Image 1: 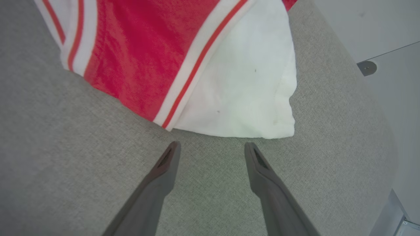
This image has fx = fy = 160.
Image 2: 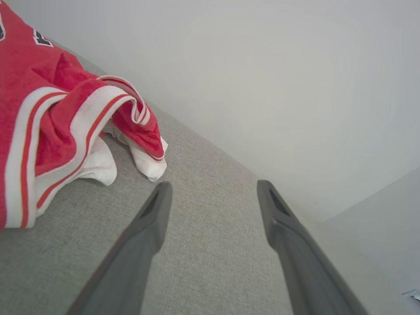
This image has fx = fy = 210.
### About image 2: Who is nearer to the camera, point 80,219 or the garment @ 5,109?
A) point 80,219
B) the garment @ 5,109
B

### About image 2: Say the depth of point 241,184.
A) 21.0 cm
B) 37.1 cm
B

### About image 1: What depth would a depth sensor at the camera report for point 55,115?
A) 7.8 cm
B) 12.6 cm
B

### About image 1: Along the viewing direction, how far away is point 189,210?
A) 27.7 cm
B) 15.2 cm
B

